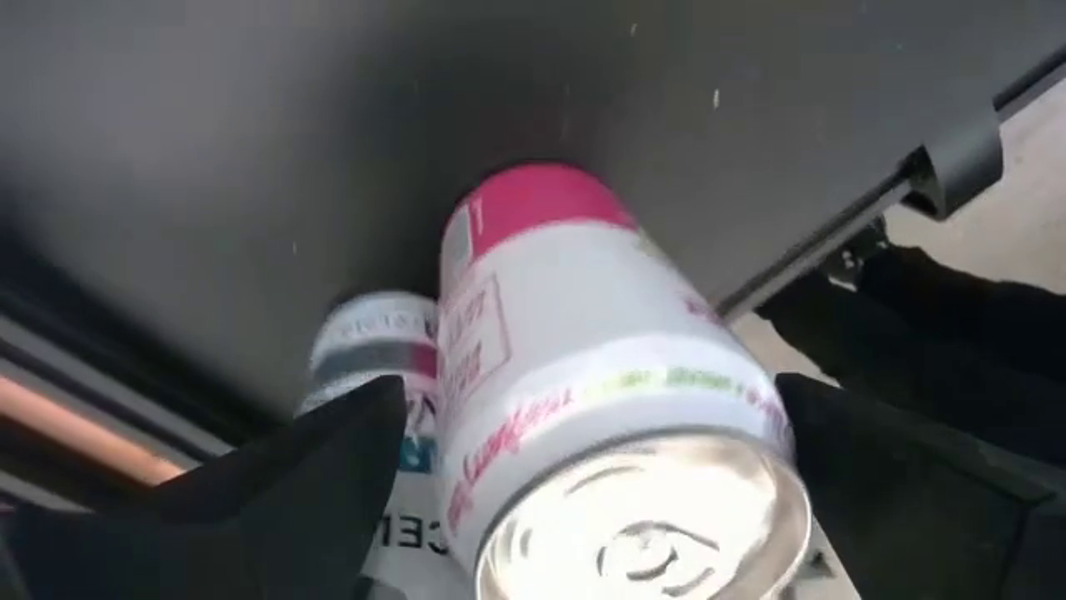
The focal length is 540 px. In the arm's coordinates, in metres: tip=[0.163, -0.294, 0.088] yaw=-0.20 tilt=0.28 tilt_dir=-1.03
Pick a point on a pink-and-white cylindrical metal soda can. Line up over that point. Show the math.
Pink-and-white cylindrical metal soda can: at (602, 400)
Going straight down, the gripper lands at: (587, 400)
Error right in the picture ~ -0.004 m
Error up in the picture ~ 0.021 m
Picture right, in the arm's axes = (cos(yaw), sin(yaw)) = (cos(-0.20), sin(-0.20)) = (0.980, -0.199)
Picture up, in the arm's axes = (-sin(yaw), cos(yaw)) = (0.199, 0.980)
Move = error right * picture right + error up * picture up = -0.004 * (0.980, -0.199) + 0.021 * (0.199, 0.980) = (0.000, 0.021) m
Target = tip + move = (0.163, -0.294) + (0.000, 0.021) = (0.163, -0.273) m
Distance to move = sqrt(0.000**2 + 0.021**2) = 0.021 m
Already lined up (within 0.02 m)? 0.021 >= 0.02, so no
